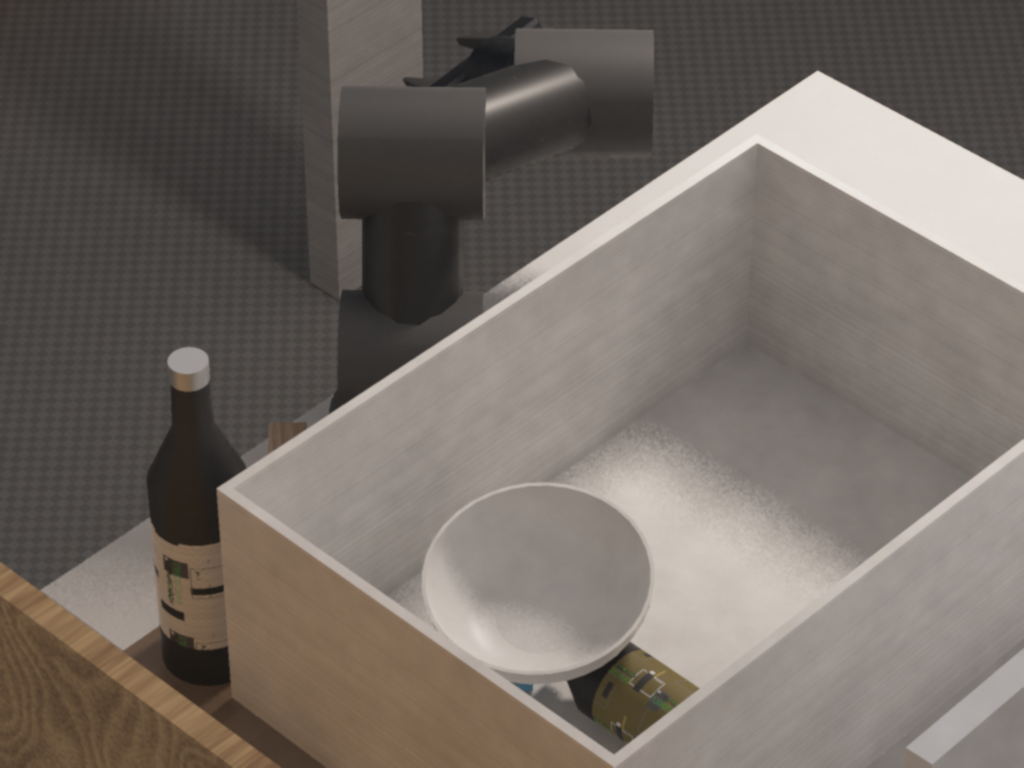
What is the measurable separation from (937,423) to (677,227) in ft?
0.890

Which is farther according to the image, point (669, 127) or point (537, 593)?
point (669, 127)

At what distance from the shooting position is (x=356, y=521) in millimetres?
2836

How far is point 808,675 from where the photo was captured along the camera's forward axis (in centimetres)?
263.5

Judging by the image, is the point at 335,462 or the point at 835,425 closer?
the point at 335,462

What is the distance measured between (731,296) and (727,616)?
32.3cm

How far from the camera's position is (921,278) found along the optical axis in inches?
115.88

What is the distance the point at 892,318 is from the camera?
2994 millimetres

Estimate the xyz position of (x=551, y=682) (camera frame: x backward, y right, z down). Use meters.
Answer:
(-2.735, 0.029, 0.223)

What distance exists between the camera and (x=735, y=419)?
3.078 m

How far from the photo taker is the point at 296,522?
277.6 centimetres

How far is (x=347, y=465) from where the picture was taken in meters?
2.790

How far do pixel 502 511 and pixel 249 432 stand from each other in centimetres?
145.5

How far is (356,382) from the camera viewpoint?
295.7 cm

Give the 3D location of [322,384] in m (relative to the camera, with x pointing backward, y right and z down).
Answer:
(-4.320, -0.223, 0.001)

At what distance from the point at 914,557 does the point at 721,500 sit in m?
0.353

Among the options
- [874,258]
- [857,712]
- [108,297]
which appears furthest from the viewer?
[108,297]
